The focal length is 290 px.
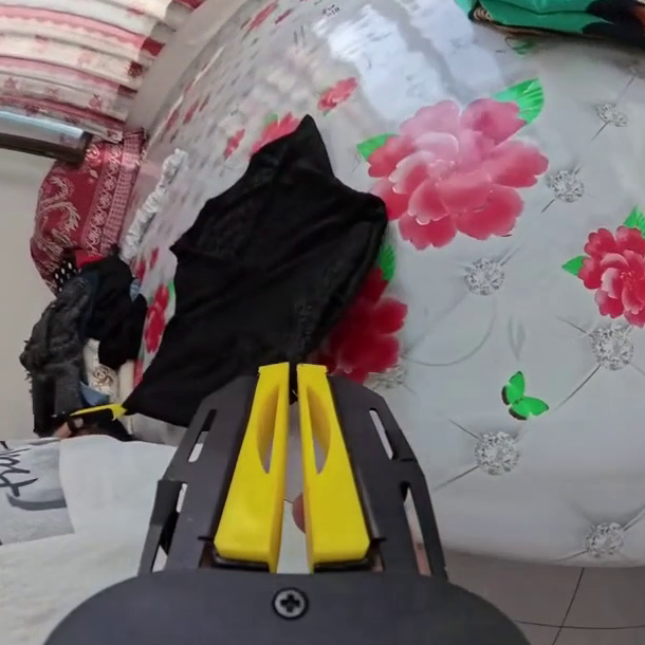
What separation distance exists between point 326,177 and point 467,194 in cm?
17.3

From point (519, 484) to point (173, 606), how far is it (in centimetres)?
22.2

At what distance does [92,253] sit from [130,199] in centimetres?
40.8

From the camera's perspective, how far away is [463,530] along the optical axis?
7.15 inches

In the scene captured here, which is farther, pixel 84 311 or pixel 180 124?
pixel 180 124

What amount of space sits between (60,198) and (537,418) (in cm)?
218.1

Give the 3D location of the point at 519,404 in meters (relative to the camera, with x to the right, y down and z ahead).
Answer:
(0.144, 0.052, 0.183)

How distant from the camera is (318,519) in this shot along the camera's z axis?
5.9 cm

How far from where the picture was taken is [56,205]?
1.242 metres

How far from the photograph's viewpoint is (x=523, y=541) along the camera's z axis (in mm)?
151

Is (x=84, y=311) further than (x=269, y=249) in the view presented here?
Yes

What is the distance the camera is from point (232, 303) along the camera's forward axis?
42.3cm

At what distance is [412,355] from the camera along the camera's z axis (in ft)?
0.820

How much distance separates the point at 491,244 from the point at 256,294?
28.4 cm

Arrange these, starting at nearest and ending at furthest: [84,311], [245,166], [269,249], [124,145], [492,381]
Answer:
[492,381], [269,249], [245,166], [84,311], [124,145]

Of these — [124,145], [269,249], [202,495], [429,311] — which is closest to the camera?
[202,495]

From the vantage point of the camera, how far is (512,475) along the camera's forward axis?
0.169 m

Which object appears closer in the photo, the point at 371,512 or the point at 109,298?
the point at 371,512

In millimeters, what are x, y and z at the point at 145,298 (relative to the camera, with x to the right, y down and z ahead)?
(-531, -90, 795)

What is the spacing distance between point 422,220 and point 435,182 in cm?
4.4

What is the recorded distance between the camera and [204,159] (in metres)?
0.717

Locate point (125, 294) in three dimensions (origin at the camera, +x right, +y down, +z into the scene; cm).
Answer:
(-65.2, -11.8, 85.0)

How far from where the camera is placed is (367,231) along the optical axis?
0.976ft
